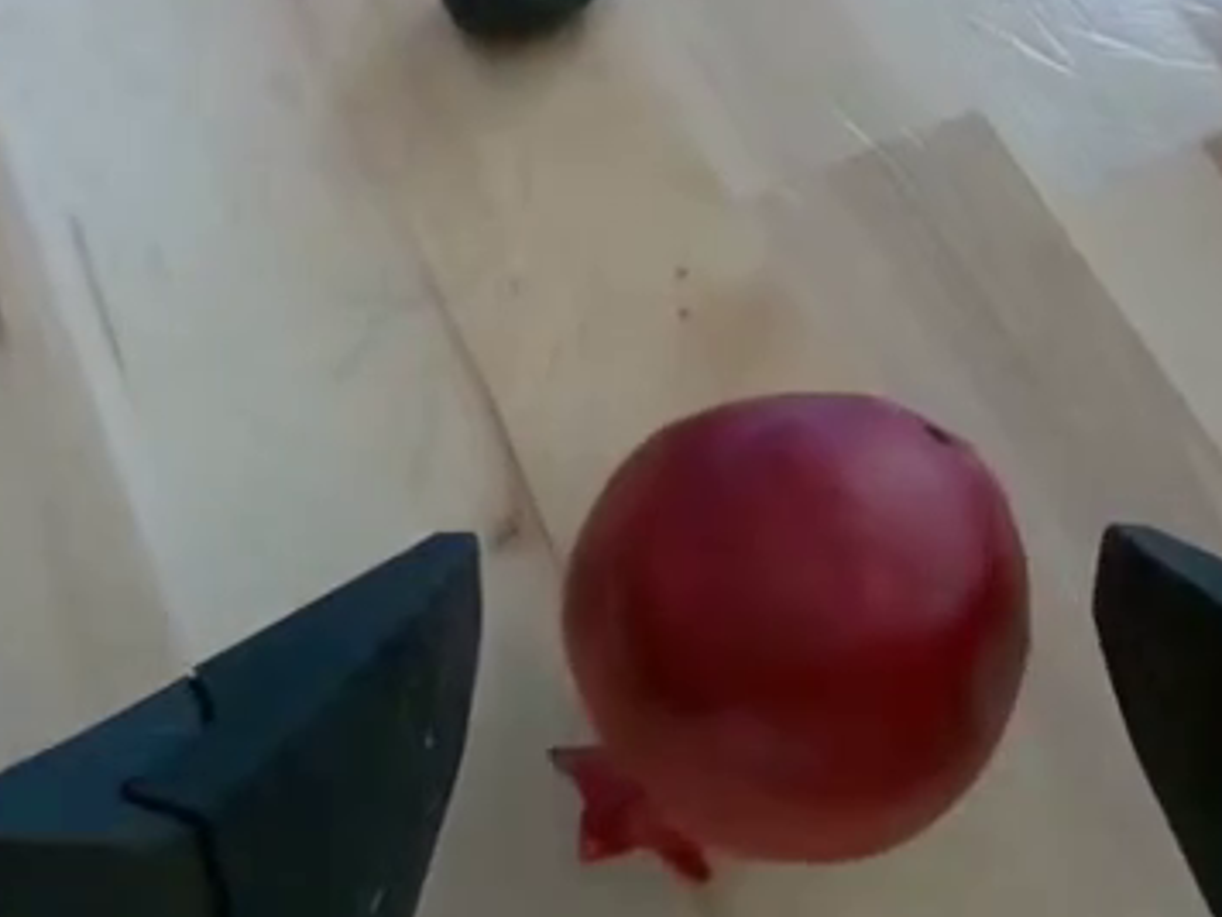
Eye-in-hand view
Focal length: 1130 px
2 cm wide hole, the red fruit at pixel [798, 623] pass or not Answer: No
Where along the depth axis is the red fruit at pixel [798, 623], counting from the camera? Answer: Roughly 98 mm.
